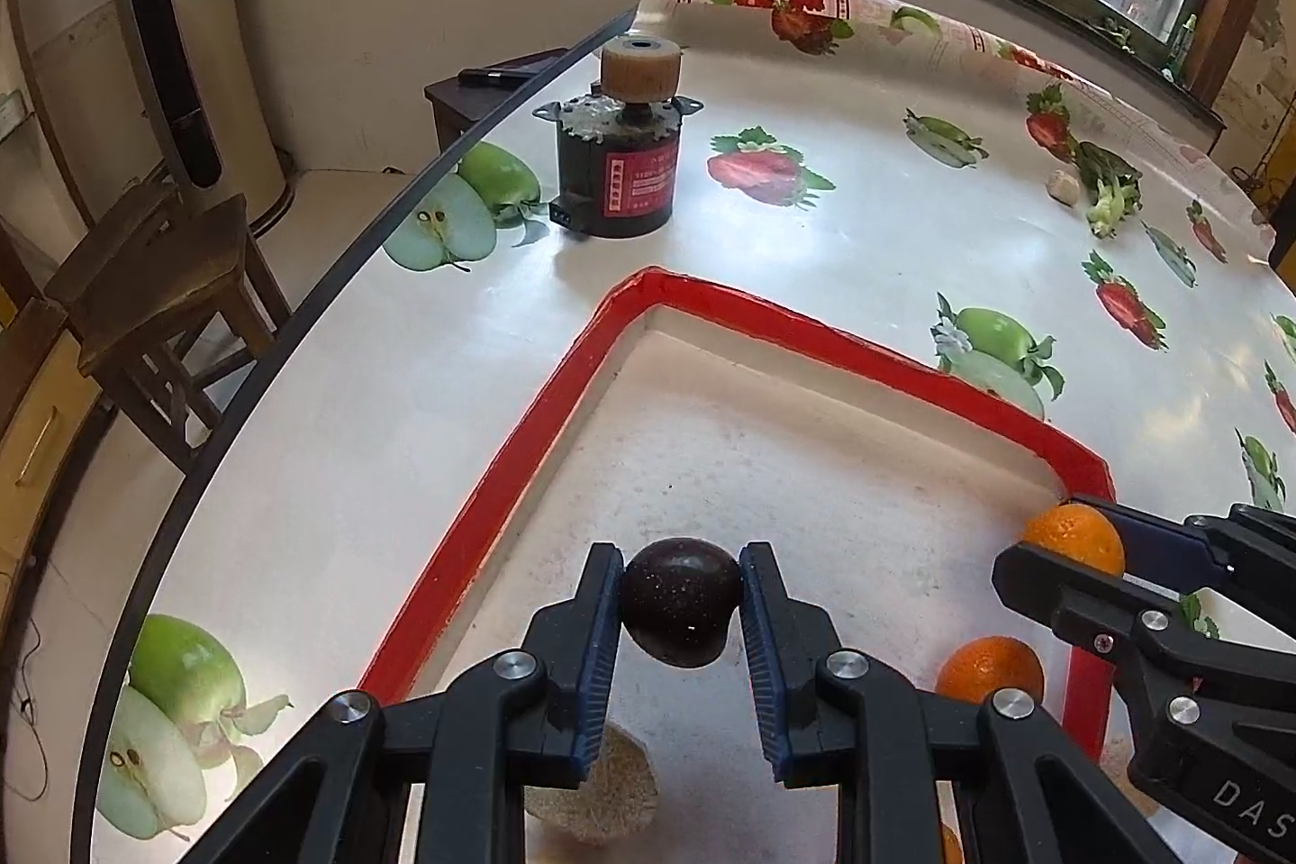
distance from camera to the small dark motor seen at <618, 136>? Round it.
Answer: Its depth is about 21 cm.
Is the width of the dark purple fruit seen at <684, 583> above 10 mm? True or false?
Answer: true
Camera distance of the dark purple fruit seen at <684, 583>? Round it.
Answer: I'd say 11 cm.
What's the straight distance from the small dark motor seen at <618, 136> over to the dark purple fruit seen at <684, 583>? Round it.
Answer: Roughly 19 cm.
